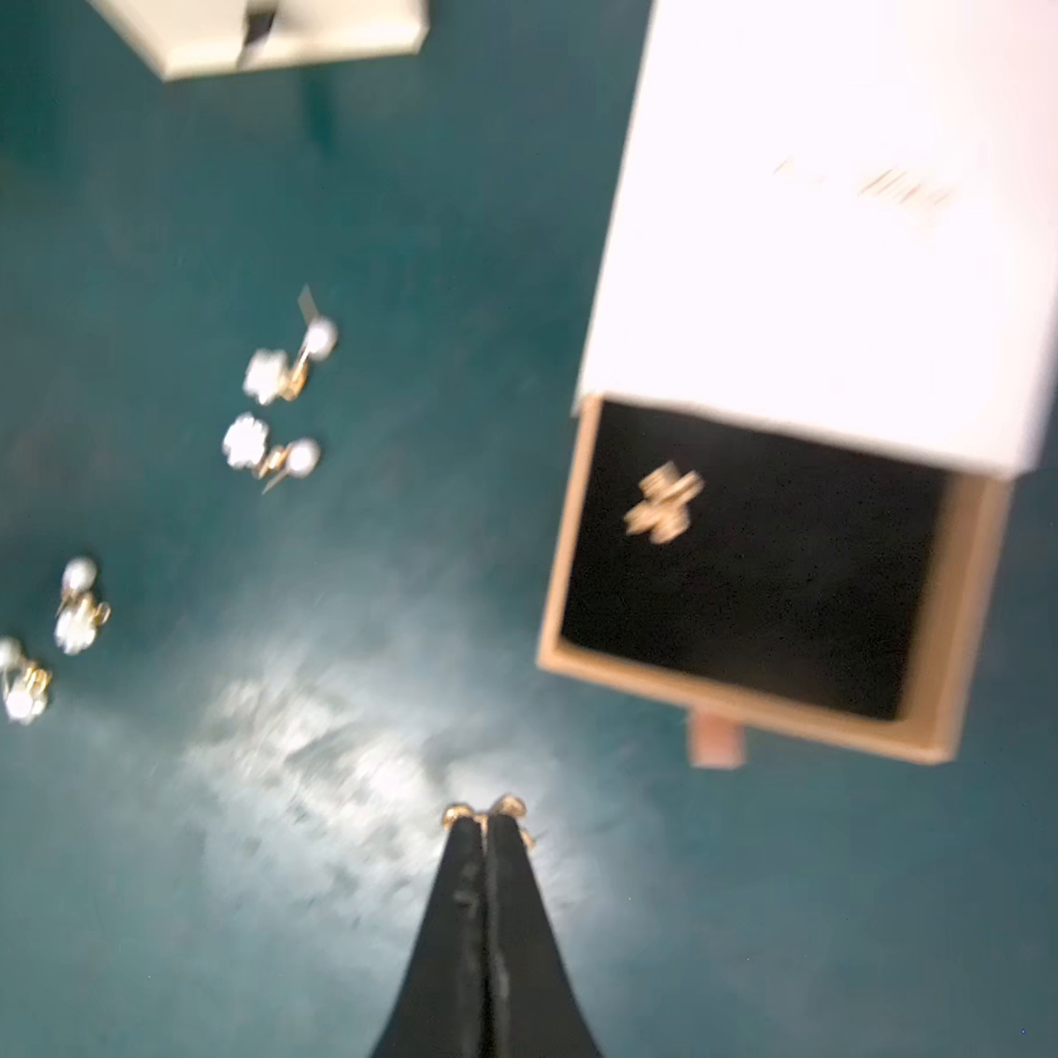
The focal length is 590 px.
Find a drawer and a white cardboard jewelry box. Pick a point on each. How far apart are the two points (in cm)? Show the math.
Drawer: pixel (799, 619), depth ≈ 14.6 cm
White cardboard jewelry box: pixel (863, 170), depth ≈ 12.8 cm
Difference across the image ≈ 9.3 cm
Depth difference = 14.6 − 12.8 = 1.8 cm
Total distance = √(difference across the image² + depth difference²) = √(9.3² + 1.8²) = 9.5 cm
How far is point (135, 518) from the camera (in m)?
0.186
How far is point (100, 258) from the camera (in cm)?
18.7
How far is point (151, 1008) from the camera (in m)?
0.186
